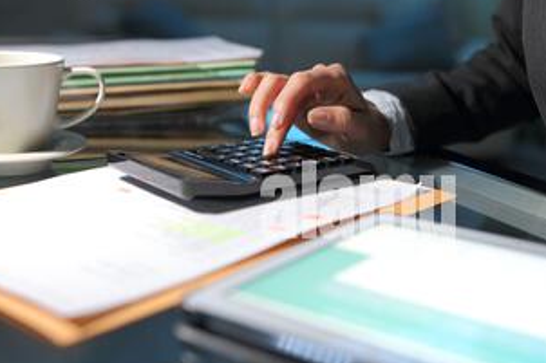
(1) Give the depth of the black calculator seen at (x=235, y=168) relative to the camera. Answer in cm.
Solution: About 80 centimetres
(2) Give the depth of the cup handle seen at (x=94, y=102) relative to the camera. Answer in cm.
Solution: About 98 centimetres
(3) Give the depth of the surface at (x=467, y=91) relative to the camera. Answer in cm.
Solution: About 104 centimetres
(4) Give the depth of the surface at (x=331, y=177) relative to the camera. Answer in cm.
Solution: About 82 centimetres
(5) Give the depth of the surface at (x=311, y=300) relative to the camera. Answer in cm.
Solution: About 62 centimetres
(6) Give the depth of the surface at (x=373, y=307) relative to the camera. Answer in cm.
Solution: About 61 centimetres
